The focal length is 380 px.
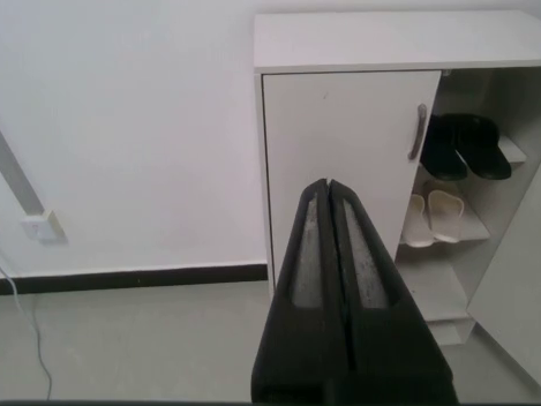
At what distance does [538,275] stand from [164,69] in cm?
80.2

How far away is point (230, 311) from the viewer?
1.06m

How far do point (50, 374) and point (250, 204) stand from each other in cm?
65.2

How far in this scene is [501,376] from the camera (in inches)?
35.42

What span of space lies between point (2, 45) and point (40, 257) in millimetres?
565

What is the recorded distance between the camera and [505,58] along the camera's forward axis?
0.47 m

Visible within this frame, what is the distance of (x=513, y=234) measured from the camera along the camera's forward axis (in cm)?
69.0

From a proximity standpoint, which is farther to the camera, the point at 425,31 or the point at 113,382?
the point at 113,382

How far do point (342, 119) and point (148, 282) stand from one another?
0.82 m

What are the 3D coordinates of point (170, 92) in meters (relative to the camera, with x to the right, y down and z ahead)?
(-0.197, -0.218, 0.768)

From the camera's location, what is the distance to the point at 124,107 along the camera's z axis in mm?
784

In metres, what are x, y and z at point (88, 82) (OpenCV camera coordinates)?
(-0.346, -0.230, 0.751)

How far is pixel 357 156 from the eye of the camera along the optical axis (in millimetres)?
549

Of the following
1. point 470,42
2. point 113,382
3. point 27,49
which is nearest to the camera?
point 470,42

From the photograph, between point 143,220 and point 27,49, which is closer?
point 27,49

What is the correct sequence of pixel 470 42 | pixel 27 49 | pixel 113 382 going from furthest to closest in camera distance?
pixel 113 382, pixel 27 49, pixel 470 42

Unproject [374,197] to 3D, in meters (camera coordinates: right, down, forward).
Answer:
(0.169, -0.009, 0.604)

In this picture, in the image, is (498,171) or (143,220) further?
(143,220)

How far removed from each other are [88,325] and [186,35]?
0.81m

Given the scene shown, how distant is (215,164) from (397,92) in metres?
0.49

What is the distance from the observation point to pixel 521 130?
0.67m

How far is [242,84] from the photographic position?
758 mm

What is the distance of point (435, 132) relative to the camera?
0.69 meters
